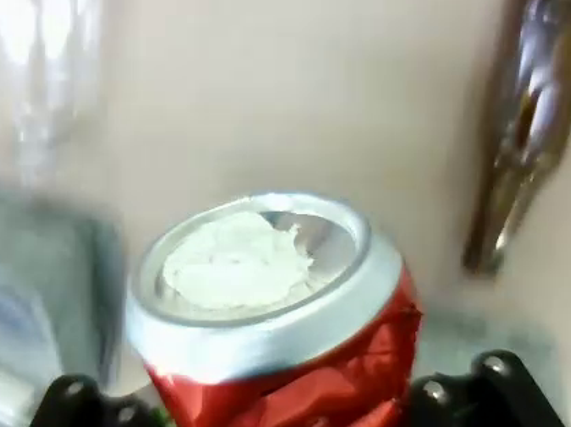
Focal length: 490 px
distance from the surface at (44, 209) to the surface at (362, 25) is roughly 11.0 in
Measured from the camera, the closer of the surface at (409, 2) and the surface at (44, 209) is the surface at (409, 2).
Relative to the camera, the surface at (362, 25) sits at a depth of 11.0 in.
